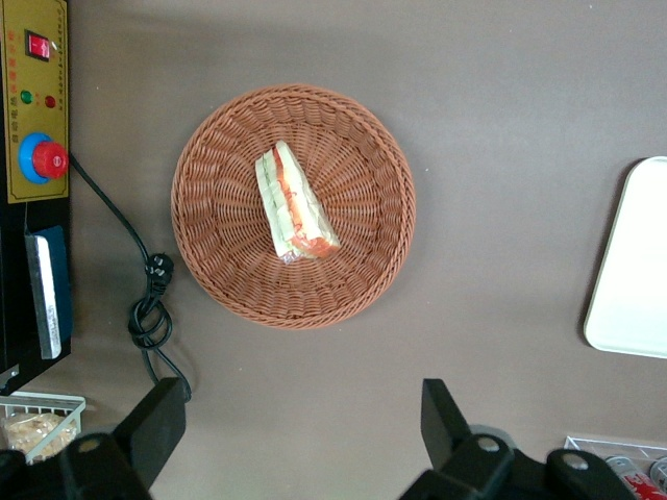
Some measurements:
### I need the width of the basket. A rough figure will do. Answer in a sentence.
To fit around the basket, the fingers should spread 29 centimeters.

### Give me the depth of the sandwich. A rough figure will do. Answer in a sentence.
The estimated depth of the sandwich from the camera is 43 centimeters.

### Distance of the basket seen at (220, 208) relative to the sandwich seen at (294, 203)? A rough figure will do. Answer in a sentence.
A straight line from the sandwich to the basket would be 14 centimeters long.

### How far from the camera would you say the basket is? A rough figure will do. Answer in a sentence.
The estimated depth of the basket from the camera is 53 centimeters.

